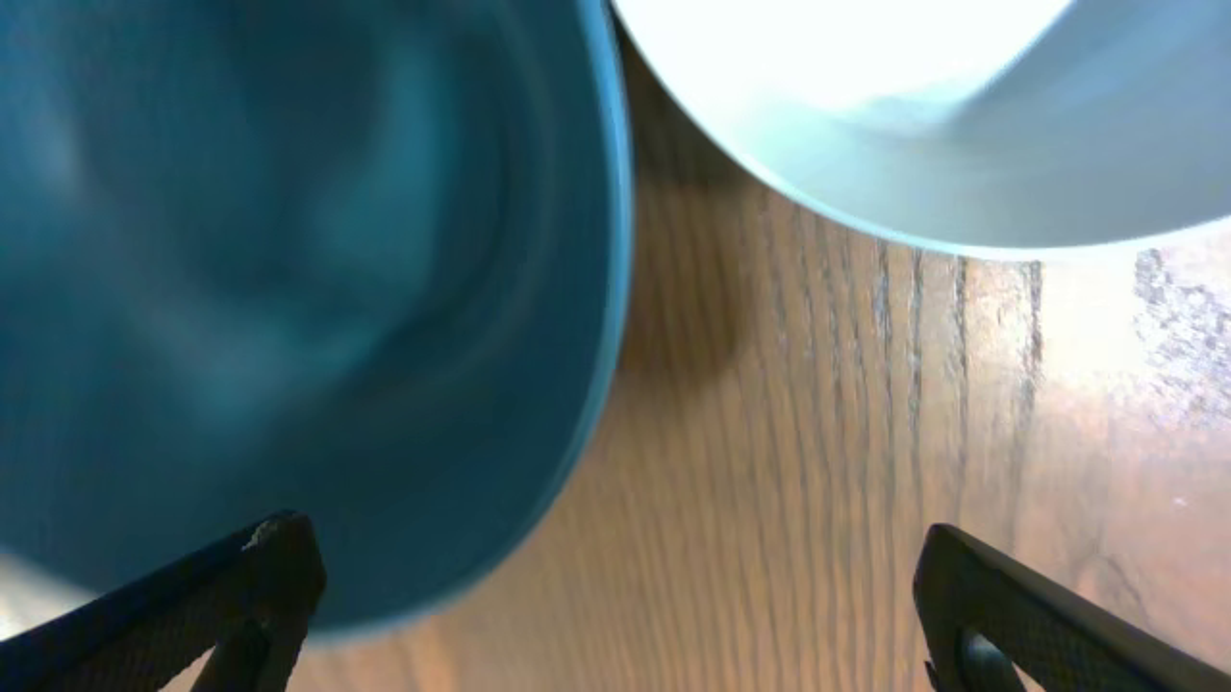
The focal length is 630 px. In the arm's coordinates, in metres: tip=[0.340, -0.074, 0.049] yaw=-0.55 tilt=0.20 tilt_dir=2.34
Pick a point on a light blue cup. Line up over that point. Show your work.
Light blue cup: pixel (318, 189)
Going straight down, the gripper lands at: (661, 391)
Error right in the image: about -0.085 m
Error up in the image: about 0.047 m
Image right, in the arm's axes = (cos(yaw), sin(yaw)) = (cos(-0.55), sin(-0.55)) = (0.853, -0.523)
Image up, in the arm's axes = (-sin(yaw), cos(yaw)) = (0.523, 0.853)
Move = error right * image right + error up * image up = -0.085 * (0.853, -0.523) + 0.047 * (0.523, 0.853) = (-0.048, 0.085) m
New position = tip + move = (0.340, -0.074) + (-0.048, 0.085) = (0.292, 0.011) m
Distance to move = sqrt((-0.048)^2 + 0.085^2) = 0.098 m
Lined up already (within 0.02 m)? 0.098 >= 0.02, so no
